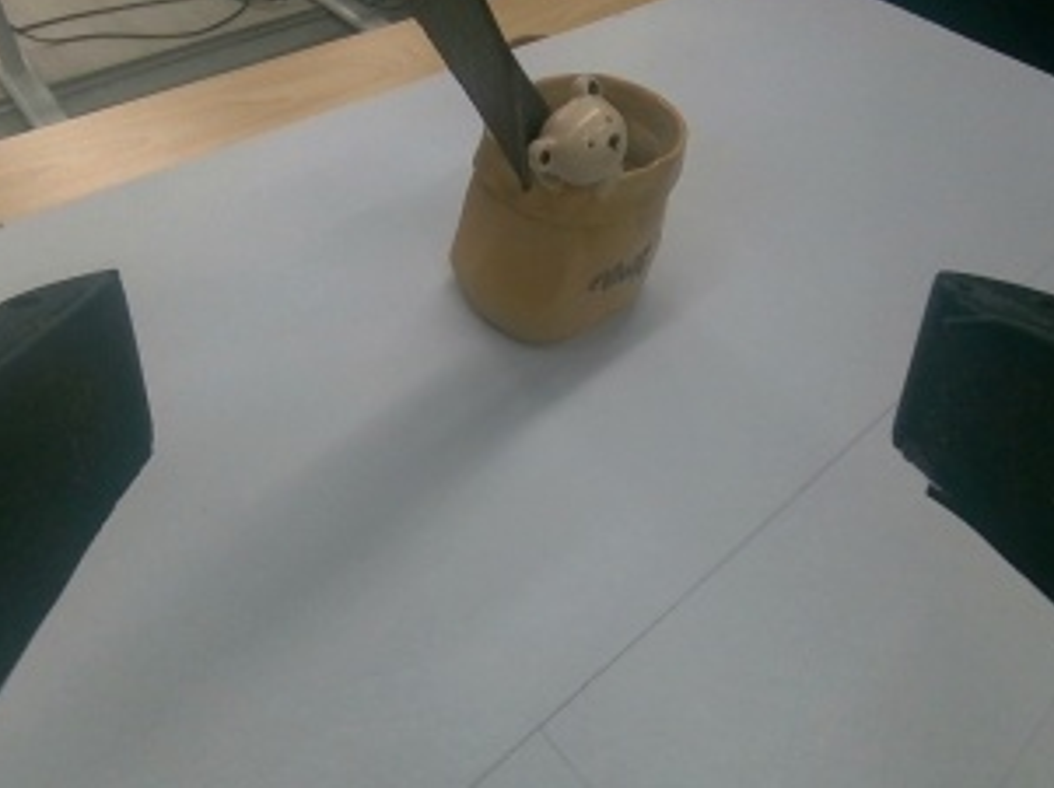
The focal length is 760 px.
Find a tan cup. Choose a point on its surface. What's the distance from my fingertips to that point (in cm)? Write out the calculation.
Where the fingertips would meet: at (506, 335), depth ≈ 10.8 cm
Tan cup: at (558, 243), depth ≈ 26.8 cm
Ahead = object depth − fingertip depth = 26.8 − 10.8 = 16.0 cm
Right of the fingertips ≈ 2.5 cm
Down from the fingertips ≈ -3.9 cm
Straight-line distance = √(ahead² + right² + down²) = √(16.0² + 2.5² + (-3.9)²) = 16.7 cm
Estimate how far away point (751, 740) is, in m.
0.214
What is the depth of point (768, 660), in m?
0.230
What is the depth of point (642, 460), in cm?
27.5
